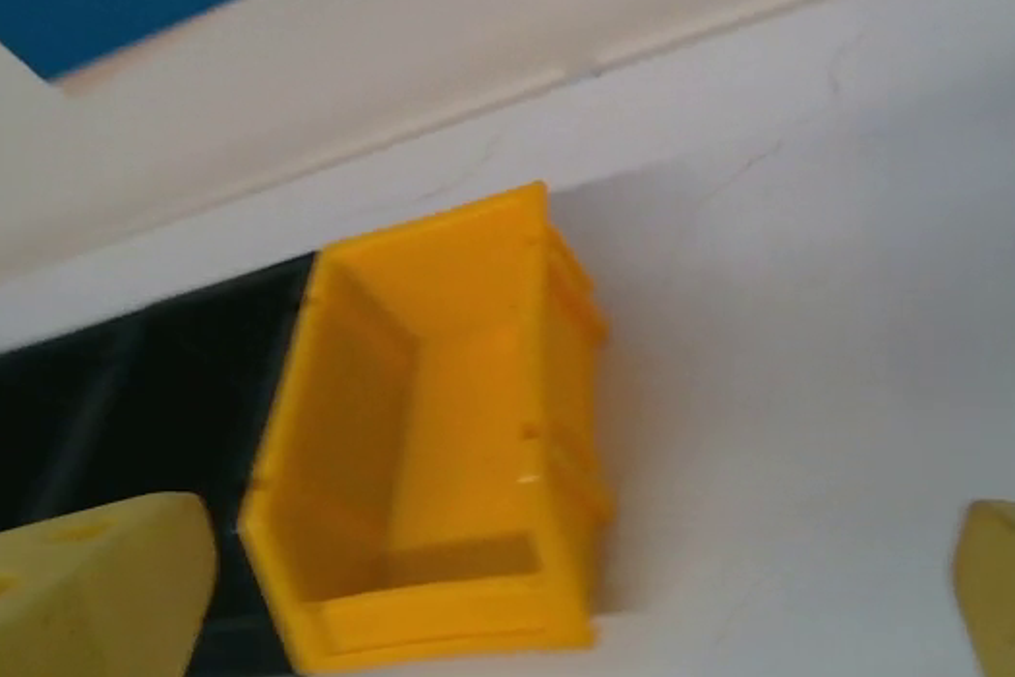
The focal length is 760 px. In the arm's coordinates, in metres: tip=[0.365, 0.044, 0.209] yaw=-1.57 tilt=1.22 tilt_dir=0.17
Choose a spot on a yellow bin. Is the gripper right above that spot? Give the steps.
Yellow bin: pixel (434, 438)
Spot straight below the gripper: below the image
Offset right in the image ≈ -0.162 m
Offset up in the image ≈ 0.139 m
Image right, in the arm's axes = (cos(yaw), sin(yaw)) = (cos(-1.57), sin(-1.57)) = (0.001, -1.000)
Image up, in the arm's axes = (-sin(yaw), cos(yaw)) = (1.000, 0.001)
Move = offset right × image right + offset up × image up = -0.162 × (0.001, -1.000) + 0.139 × (1.000, 0.001) = (0.139, 0.162) m
Goal = tip + move = (0.365, 0.044) + (0.139, 0.162) = (0.504, 0.206) m
Distance to move = √(0.139² + 0.162²) = 0.213 m
Lined up (within 0.02 m)? 0.213 ≥ 0.02, so no
